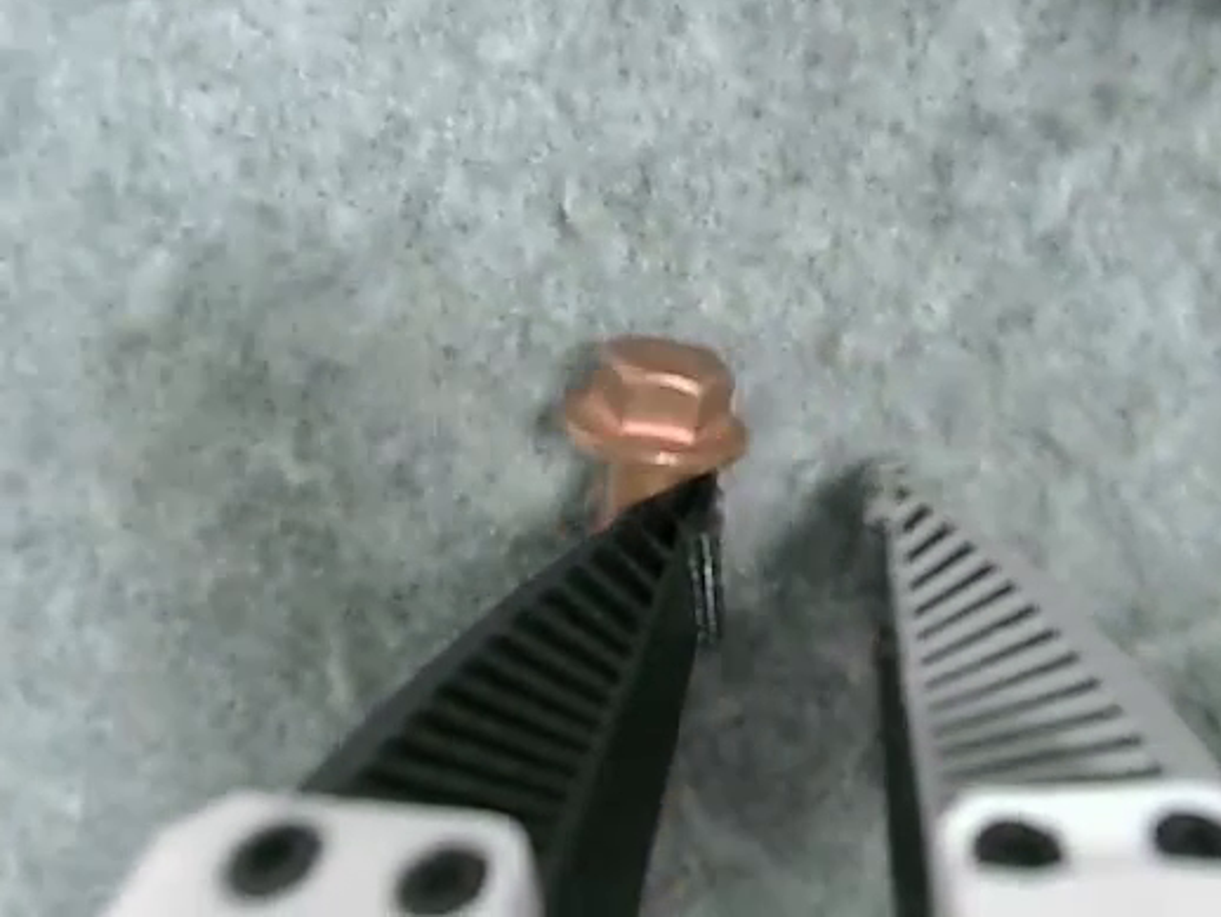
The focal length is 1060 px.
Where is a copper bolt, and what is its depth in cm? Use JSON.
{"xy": [656, 408], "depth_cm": 10.6}
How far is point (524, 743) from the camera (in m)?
0.093
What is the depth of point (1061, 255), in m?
0.101
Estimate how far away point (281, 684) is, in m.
0.130
